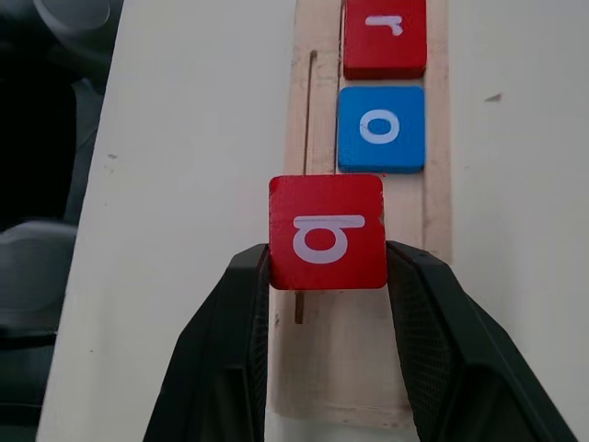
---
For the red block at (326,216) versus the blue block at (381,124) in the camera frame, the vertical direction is down.
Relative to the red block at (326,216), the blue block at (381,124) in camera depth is farther.
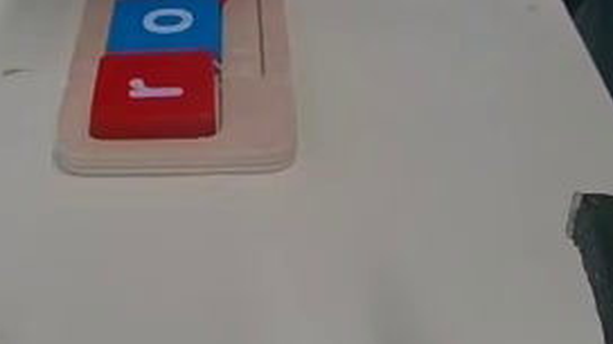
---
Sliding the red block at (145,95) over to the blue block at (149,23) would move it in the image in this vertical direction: up.
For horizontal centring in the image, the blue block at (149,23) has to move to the right.
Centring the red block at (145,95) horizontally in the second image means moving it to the right.
